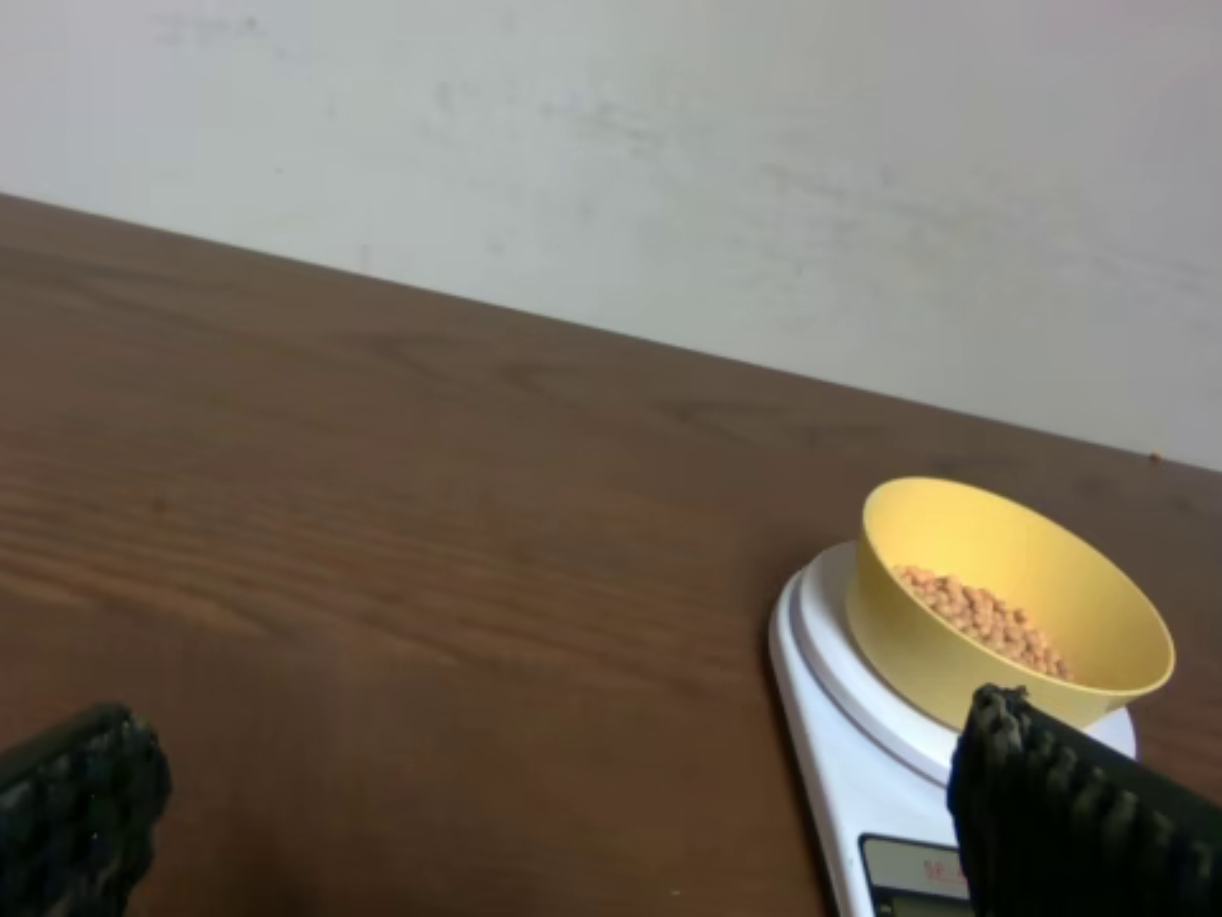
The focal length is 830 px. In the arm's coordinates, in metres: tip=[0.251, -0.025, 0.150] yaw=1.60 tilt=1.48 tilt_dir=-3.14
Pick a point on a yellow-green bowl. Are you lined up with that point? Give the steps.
Yellow-green bowl: pixel (940, 526)
Going straight down, the gripper lands: below the image
Error right in the image ≈ 0.202 m
Error up in the image ≈ 0.236 m
Image right, in the arm's axes = (cos(yaw), sin(yaw)) = (cos(1.60), sin(1.60)) = (-0.029, 1.000)
Image up, in the arm's axes = (-sin(yaw), cos(yaw)) = (-1.000, -0.029)
Move = error right × image right + error up × image up = 0.202 × (-0.029, 1.000) + 0.236 × (-1.000, -0.029) = (-0.242, 0.195) m
Goal = tip + move = (0.251, -0.025) + (-0.242, 0.195) = (0.009, 0.170) m
Length of the move = √((-0.242)² + 0.195²) = 0.311 m
Lined up (within 0.02 m)? 0.311 ≥ 0.02, so no
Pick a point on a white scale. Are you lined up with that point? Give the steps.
White scale: pixel (871, 747)
Going straight down, the gripper lands: below the image
Error right in the image ≈ 0.156 m
Error up in the image ≈ 0.140 m
Image right, in the arm's axes = (cos(yaw), sin(yaw)) = (cos(1.60), sin(1.60)) = (-0.029, 1.000)
Image up, in the arm's axes = (-sin(yaw), cos(yaw)) = (-1.000, -0.029)
Move = error right × image right + error up × image up = 0.156 × (-0.029, 1.000) + 0.140 × (-1.000, -0.029) = (-0.145, 0.152) m
Goal = tip + move = (0.251, -0.025) + (-0.145, 0.152) = (0.106, 0.127) m
Length of the move = √((-0.145)² + 0.152²) = 0.210 m
Lined up (within 0.02 m)? 0.210 ≥ 0.02, so no
